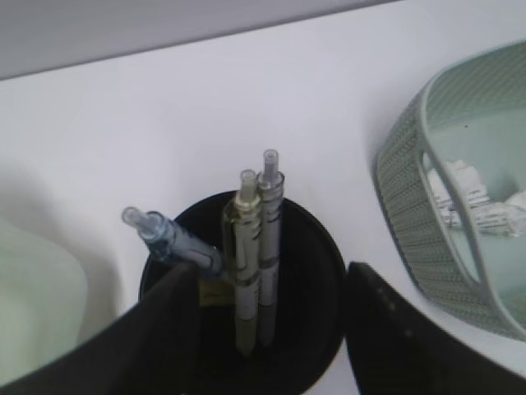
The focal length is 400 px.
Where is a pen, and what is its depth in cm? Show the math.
Position in the image: (168, 242)
Endpoints: (160, 261), (182, 227)
Apparent span = √((182 − 160)² + (261 − 227)²) = 40 px
Actual span ≈ 1.4 cm
Depth = focal length × actual span ÷ apparent span = 400 × 1.4 ÷ 40 = 14.0 cm
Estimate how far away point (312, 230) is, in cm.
16.9
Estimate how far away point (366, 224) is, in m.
0.27
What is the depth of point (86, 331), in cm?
23.2
